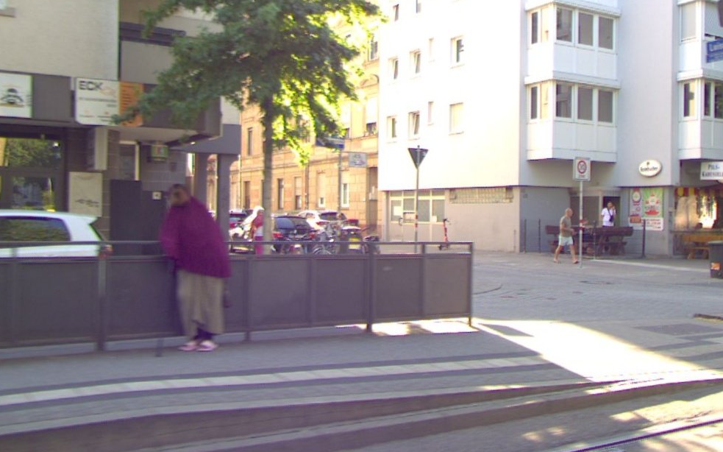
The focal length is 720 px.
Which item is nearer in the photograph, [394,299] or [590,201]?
[394,299]

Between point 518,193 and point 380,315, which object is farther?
point 518,193

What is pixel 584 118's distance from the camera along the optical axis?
2724cm

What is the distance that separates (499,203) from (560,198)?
2547 millimetres

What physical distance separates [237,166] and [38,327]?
4485cm

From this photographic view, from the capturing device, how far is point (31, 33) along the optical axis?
46.2 feet

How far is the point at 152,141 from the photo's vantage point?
1753 centimetres

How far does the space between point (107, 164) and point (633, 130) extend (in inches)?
781

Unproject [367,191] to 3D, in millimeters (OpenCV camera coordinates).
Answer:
(285, -1712, 36776)

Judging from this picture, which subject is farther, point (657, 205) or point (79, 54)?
point (657, 205)

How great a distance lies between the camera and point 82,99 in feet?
42.7

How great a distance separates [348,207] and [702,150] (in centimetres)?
1749

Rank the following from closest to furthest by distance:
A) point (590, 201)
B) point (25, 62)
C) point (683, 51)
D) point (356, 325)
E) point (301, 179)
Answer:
point (356, 325) → point (25, 62) → point (683, 51) → point (590, 201) → point (301, 179)

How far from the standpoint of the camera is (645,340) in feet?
27.6

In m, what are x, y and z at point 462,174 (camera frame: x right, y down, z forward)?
(4.12, -2.03, 29.52)

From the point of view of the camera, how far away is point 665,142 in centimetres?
2604

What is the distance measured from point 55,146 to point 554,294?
10.1m

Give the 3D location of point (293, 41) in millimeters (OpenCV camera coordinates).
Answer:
(-1111, -2896, 11733)

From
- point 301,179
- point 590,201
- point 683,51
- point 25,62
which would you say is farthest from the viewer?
point 301,179

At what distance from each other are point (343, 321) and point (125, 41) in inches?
430

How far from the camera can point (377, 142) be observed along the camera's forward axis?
3484cm

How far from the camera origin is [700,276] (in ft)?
57.3

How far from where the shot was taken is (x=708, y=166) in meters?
25.9
